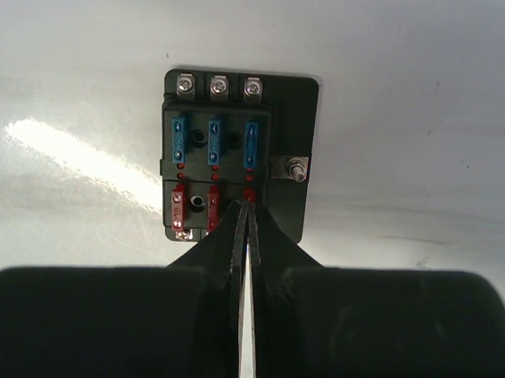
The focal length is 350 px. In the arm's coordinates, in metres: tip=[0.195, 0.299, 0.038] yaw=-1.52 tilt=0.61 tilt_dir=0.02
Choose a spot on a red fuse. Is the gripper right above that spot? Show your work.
Red fuse: at (178, 201)
Going straight down, the gripper lands at: (241, 195)
Error right in the image ≈ -0.028 m
Error up in the image ≈ -0.002 m
Image right, in the arm's axes = (cos(yaw), sin(yaw)) = (cos(-1.52), sin(-1.52)) = (0.051, -0.999)
Image up, in the arm's axes = (-sin(yaw), cos(yaw)) = (0.999, 0.051)
Move = error right · image right + error up · image up = -0.028 · (0.051, -0.999) + (-0.002) · (0.999, 0.051) = (-0.003, 0.028) m
Goal = tip + move = (0.195, 0.299) + (-0.003, 0.028) = (0.192, 0.327) m
Distance to move = √((-0.003)² + 0.028²) = 0.028 m
Lined up (within 0.02 m)? 0.028 ≥ 0.02, so no
